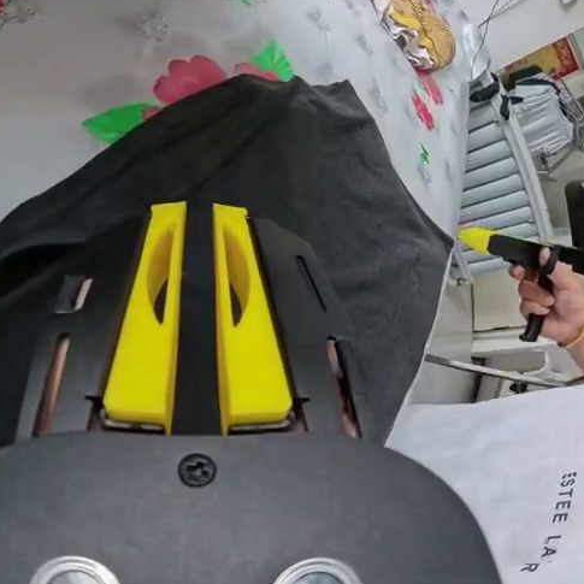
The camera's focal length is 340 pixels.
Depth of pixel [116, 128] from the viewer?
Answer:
About 17.4 cm
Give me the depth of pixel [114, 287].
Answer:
About 7.9 cm
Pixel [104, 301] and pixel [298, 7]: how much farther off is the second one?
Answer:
About 26.0 cm
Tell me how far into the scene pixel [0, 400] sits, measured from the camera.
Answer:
About 12.1 cm
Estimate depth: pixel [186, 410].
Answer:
About 18.8 cm
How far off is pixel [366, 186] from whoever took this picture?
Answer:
About 33.6 cm
